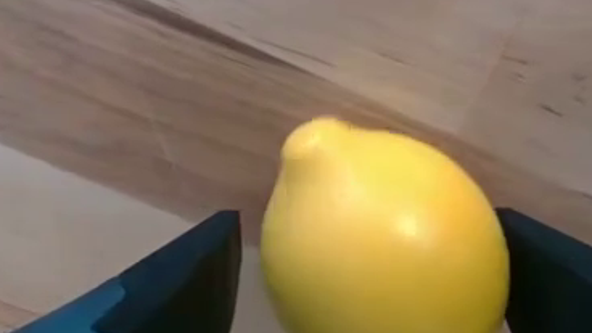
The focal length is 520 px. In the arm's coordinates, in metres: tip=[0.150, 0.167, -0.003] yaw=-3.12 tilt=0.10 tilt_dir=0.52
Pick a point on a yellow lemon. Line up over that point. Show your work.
Yellow lemon: pixel (385, 271)
Where the gripper would land: (368, 230)
Offset right in the picture ≈ 0.003 m
Offset up in the picture ≈ 0.008 m (as if seen from straight overhead; perspective puts the point's pixel below the landing spot)
Picture right, in the arm's axes = (cos(yaw), sin(yaw)) = (cos(-3.12), sin(-3.12)) = (-1.000, -0.022)
Picture up, in the arm's axes = (-sin(yaw), cos(yaw)) = (0.022, -1.000)
Move = offset right · picture right + offset up · picture up = 0.003 · (-1.000, -0.022) + 0.008 · (0.022, -1.000) = (-0.003, -0.008) m
Goal = tip + move = (0.150, 0.167) + (-0.003, -0.008) = (0.147, 0.159) m
Length of the move = √((-0.003)² + (-0.008)²) = 0.009 m
Lined up to begin with (within 0.02 m)? 0.009 < 0.02, so yes
